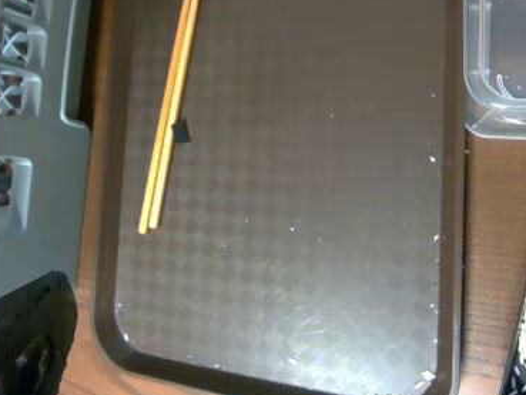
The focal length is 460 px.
How far is the black tray seen at (282, 300) from my fingertips (inches)?
Answer: 10.4 inches
